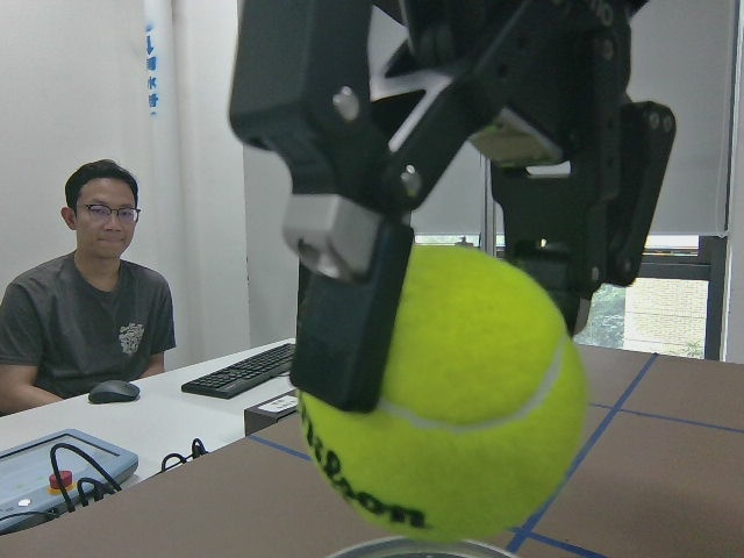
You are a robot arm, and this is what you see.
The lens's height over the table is 31.8 cm.
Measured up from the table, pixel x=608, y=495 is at 0.0 cm.
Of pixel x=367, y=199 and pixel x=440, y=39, pixel x=367, y=199 is lower.
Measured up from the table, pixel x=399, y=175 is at 32.5 cm.
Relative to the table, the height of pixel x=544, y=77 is 36.4 cm.
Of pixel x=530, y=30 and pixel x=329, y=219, pixel x=329, y=219 is lower.
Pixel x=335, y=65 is 35.3 cm above the table.
